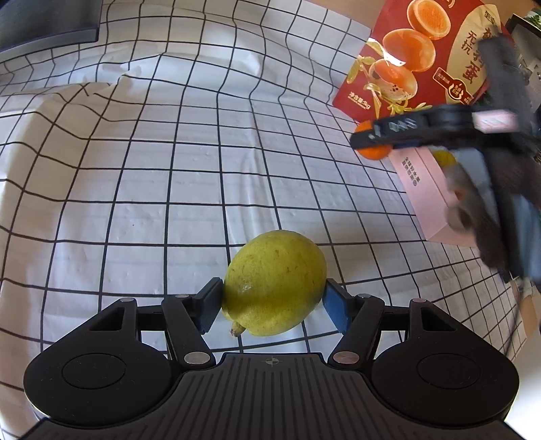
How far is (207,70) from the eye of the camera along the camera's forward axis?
28.0cm

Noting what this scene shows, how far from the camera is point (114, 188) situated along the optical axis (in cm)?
18.7

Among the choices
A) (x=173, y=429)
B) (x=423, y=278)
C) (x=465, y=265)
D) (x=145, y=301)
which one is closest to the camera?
(x=173, y=429)

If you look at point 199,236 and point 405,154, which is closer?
point 199,236

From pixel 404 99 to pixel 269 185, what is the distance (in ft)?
0.974

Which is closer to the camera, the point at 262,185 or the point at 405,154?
the point at 262,185

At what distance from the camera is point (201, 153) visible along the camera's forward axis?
24.0 centimetres

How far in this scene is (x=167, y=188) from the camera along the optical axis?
8.08 inches

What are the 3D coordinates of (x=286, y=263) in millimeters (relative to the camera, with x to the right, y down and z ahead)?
(8, 19, 120)

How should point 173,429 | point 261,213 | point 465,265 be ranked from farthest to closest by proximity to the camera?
point 465,265 > point 261,213 > point 173,429

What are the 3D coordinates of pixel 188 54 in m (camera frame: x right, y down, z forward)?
(-0.111, -0.228, 0.274)

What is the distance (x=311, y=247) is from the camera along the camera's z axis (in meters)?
0.131

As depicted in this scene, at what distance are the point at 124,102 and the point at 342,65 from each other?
365 millimetres

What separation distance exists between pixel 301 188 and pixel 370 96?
9.71 inches

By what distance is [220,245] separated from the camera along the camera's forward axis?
19.2 cm

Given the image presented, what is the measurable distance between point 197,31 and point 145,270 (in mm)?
307

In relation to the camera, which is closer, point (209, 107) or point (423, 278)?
point (423, 278)

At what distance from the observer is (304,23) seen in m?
0.312

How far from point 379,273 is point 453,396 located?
199 mm

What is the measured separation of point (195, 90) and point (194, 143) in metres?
0.105

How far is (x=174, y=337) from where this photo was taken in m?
0.068

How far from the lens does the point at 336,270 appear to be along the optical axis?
8.37 inches

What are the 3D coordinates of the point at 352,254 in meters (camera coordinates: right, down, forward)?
(0.077, 0.029, 0.229)
